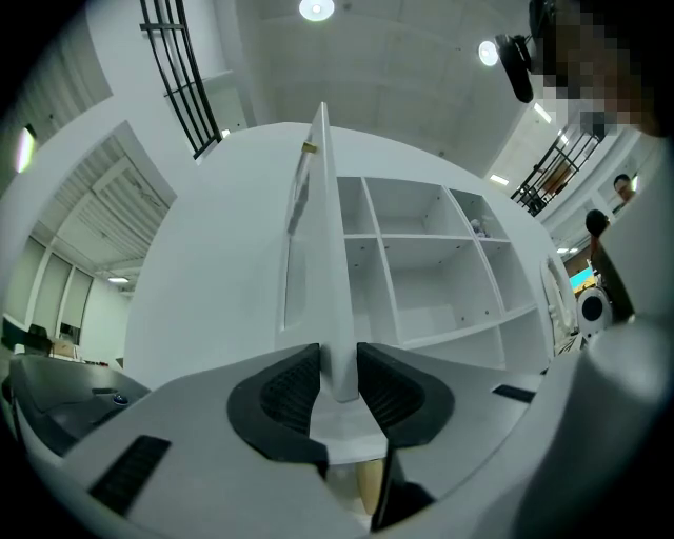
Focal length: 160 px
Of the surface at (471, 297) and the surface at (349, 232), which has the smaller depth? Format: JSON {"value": "surface at (471, 297)"}
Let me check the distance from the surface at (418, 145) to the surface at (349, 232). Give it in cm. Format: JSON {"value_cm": 521.5}
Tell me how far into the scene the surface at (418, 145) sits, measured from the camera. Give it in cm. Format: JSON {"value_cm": 375.7}
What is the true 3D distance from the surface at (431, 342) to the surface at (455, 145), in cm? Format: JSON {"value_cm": 612.6}
